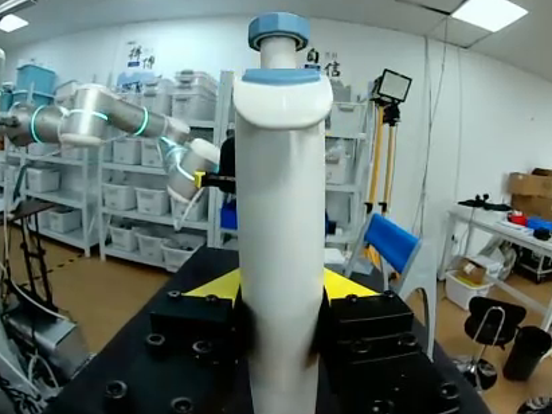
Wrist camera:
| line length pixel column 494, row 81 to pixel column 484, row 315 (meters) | 3.0 |
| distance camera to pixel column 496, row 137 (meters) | 2.6 |
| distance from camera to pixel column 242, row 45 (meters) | 2.5 |
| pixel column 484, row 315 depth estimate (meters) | 1.0 |
